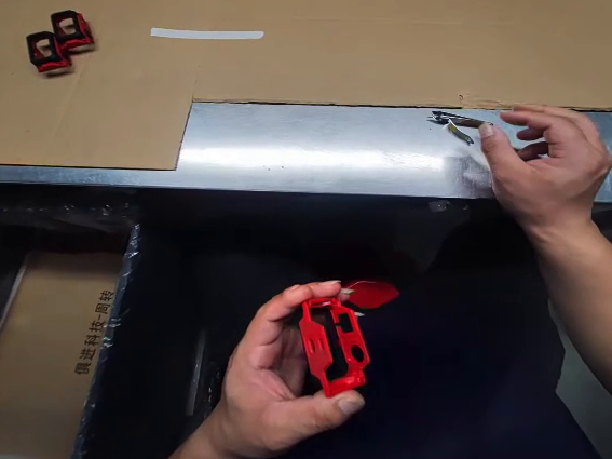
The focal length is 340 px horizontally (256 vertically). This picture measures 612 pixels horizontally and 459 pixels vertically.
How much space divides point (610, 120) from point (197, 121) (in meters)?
0.416

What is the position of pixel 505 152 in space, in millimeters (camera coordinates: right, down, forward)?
(158, -80, 254)

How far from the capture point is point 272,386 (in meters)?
0.241

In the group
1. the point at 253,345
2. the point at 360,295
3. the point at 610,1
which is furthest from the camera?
the point at 360,295

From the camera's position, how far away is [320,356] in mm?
220

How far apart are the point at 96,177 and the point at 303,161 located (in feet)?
0.682

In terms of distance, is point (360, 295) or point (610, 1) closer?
point (610, 1)

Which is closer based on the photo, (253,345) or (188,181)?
(253,345)

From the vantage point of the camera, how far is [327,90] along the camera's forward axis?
0.323 metres

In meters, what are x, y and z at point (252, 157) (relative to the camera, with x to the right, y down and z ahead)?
(-0.052, -0.095, 0.325)

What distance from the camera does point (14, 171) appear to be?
340mm

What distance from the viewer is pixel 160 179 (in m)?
0.334

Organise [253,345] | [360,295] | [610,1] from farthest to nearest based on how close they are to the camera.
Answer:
[360,295] > [610,1] > [253,345]

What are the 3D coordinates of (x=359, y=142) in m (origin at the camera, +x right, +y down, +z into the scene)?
(0.053, -0.113, 0.319)

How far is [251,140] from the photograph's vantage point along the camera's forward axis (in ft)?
1.069

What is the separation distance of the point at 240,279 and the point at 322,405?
0.355 meters

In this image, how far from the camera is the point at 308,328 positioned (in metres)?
0.228

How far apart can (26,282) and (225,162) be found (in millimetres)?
636

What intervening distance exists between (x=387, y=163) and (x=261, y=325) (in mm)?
209

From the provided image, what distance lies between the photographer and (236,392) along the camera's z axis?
0.240 meters

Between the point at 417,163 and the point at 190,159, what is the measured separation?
22.3cm

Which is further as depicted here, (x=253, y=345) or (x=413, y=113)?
(x=413, y=113)

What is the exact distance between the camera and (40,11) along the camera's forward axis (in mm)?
352
